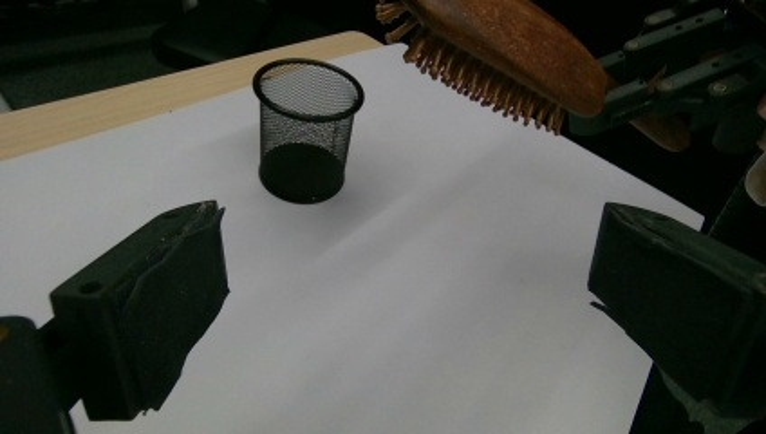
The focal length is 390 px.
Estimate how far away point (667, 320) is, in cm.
7.4
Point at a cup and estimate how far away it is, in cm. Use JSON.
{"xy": [309, 94], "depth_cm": 36.4}
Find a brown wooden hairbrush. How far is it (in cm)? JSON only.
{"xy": [490, 46], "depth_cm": 17.4}
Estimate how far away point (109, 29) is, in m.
1.665
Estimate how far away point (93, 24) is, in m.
1.666
